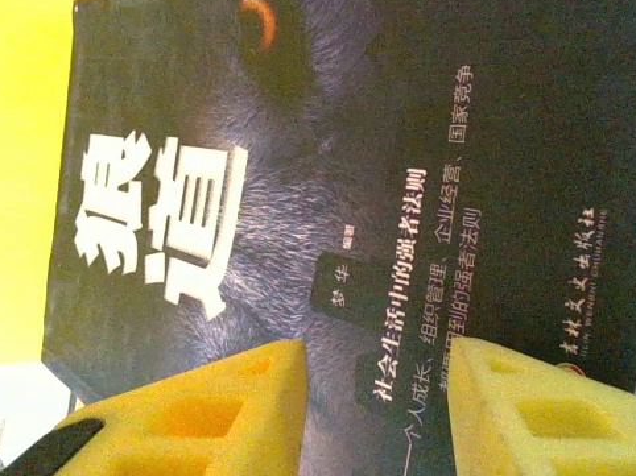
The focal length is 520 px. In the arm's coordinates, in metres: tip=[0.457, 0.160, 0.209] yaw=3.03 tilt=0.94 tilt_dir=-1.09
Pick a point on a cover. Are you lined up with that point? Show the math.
Cover: pixel (379, 148)
Where the gripper would land, going straight down: (401, 364)
Offset right in the image ≈ -0.003 m
Offset up in the image ≈ 0.043 m
Image right, in the arm's axes = (cos(yaw), sin(yaw)) = (cos(3.03), sin(3.03)) = (-0.994, 0.111)
Image up, in the arm's axes = (-sin(yaw), cos(yaw)) = (-0.111, -0.994)
Move = offset right × image right + offset up × image up = -0.003 × (-0.994, 0.111) + 0.043 × (-0.111, -0.994) = (-0.002, -0.043) m
Target = tip + move = (0.457, 0.160) + (-0.002, -0.043) = (0.455, 0.117) m
Length of the move = √((-0.002)² + (-0.043)²) = 0.043 m
Lined up (within 0.02 m)? 0.043 ≥ 0.02, so no
